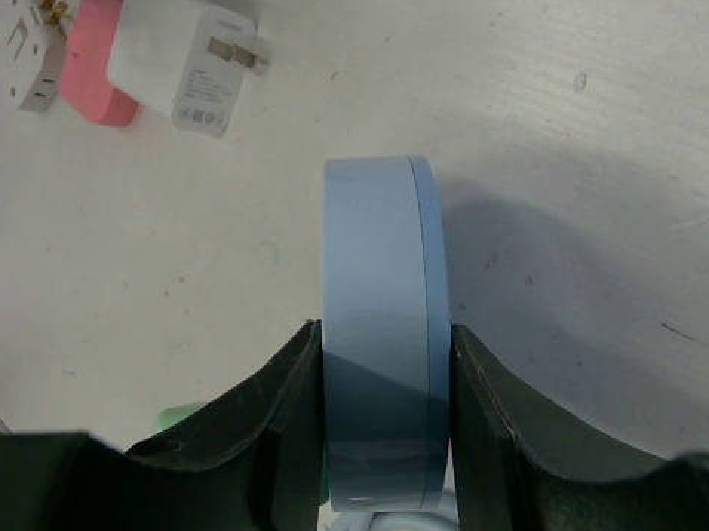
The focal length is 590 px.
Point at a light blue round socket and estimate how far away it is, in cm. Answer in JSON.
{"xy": [380, 258], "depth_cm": 12.7}
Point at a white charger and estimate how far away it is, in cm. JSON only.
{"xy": [190, 60], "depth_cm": 24.2}
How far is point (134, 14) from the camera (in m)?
0.258
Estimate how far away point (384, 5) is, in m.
0.222
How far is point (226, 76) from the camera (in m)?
0.259
